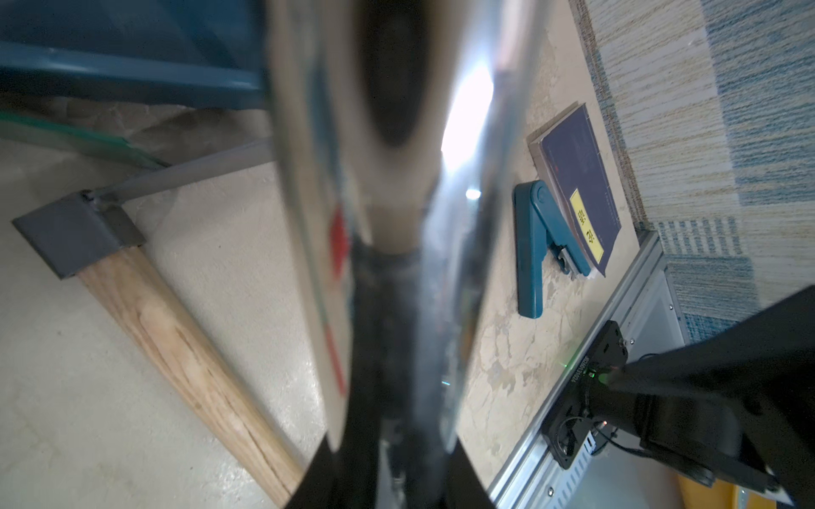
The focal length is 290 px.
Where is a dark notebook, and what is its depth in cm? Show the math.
Location: (564, 149)
Edges: (555, 119), (603, 274)
Size in pixels = sqrt((603 - 555)**2 + (274 - 119)**2) = 162 px
True size ~ 19.6 cm
Distance from the camera = focal length * true size / size in pixels = 290 * 19.6 / 162 = 35.1 cm
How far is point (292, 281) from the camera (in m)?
0.208
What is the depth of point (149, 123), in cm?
17.0
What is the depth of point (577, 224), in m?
0.356
